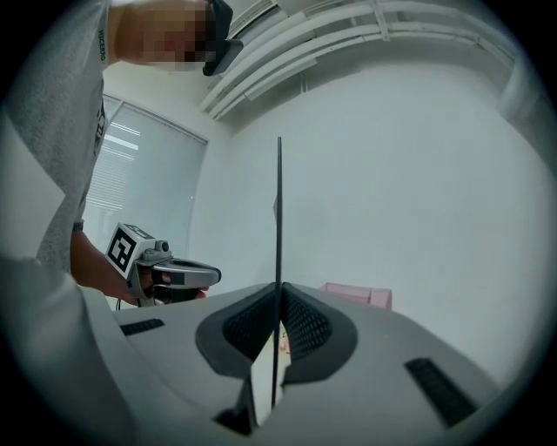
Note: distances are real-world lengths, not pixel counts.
| spatial distance pixel (x=184, y=218) to pixel (x=317, y=104) | 1.53 metres |
| pixel (x=345, y=162) depth estimate | 0.64 metres |
| pixel (x=354, y=270) depth (from camera) | 0.54 metres |
| pixel (x=317, y=104) range from camera | 0.81 metres |
| pixel (x=199, y=141) depth (from camera) | 1.19 metres |
| depth at pixel (x=321, y=253) | 0.64 metres |
| pixel (x=400, y=250) distance to camera | 0.44 metres |
